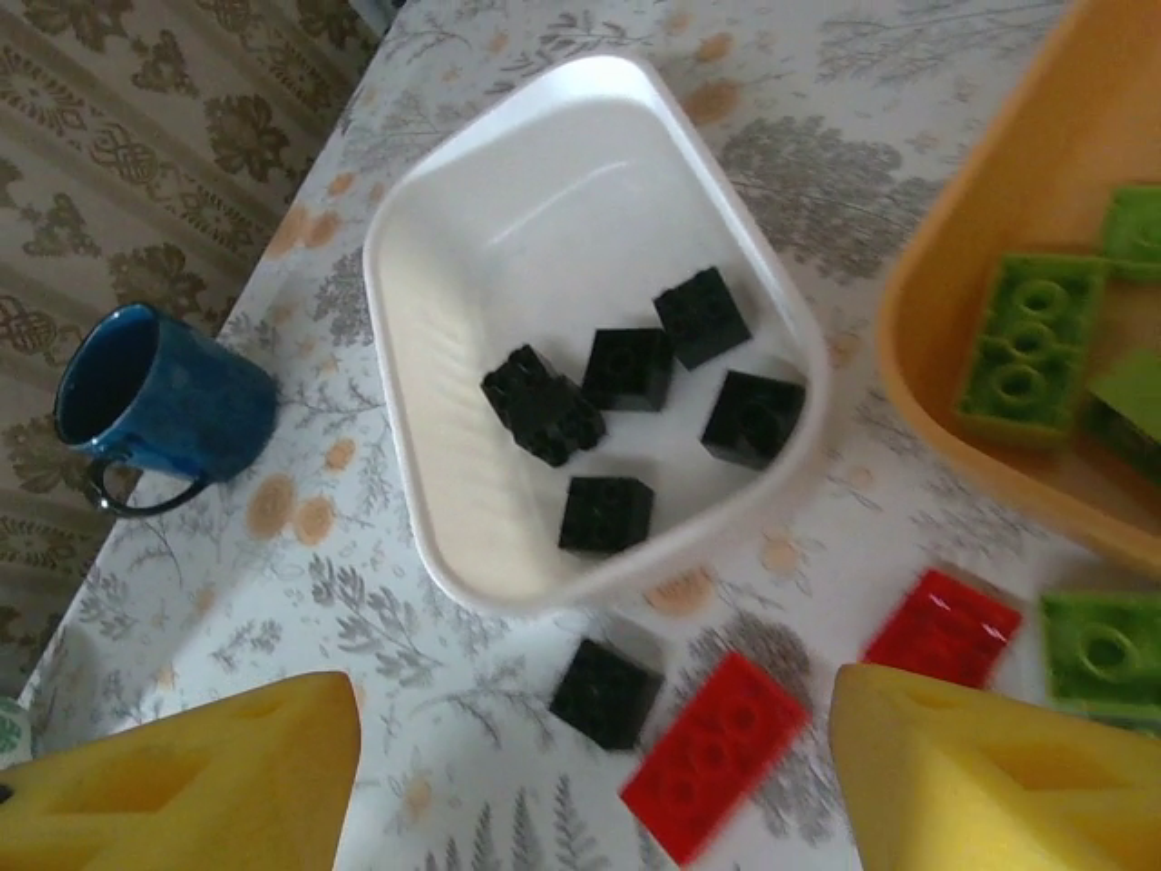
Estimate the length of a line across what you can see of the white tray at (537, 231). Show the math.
Real span ≈ 16.3 cm
Edges: (401, 459), (759, 231)
Span in pixels = √((759 − 401)² + (459 − 231)²) = 424 px
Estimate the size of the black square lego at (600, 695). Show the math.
Real span ≈ 3.4 cm
Edges: (565, 677), (645, 719)
Span in pixels = √((645 − 565)² + (719 − 677)²) = 90 px
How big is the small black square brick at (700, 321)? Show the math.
Real span ≈ 3.4 cm
Edges: (682, 285), (718, 354)
Span in pixels = √((718 − 682)² + (354 − 285)²) = 78 px
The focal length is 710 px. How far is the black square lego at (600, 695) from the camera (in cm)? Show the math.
Depth = focal length × real span ÷ span in pixels = 710 × 3.4 ÷ 90 = 26.8 cm
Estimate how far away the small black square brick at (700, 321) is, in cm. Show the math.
Depth = focal length × real span ÷ span in pixels = 710 × 3.4 ÷ 78 = 30.9 cm
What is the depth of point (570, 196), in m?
0.38
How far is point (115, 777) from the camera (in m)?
0.07
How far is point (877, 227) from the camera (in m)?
0.30
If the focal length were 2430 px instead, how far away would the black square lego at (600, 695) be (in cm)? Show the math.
Depth = focal length × real span ÷ span in pixels = 2430 × 3.4 ÷ 90 = 91.8 cm
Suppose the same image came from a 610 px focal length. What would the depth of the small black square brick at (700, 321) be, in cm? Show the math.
Depth = focal length × real span ÷ span in pixels = 610 × 3.4 ÷ 78 = 26.6 cm
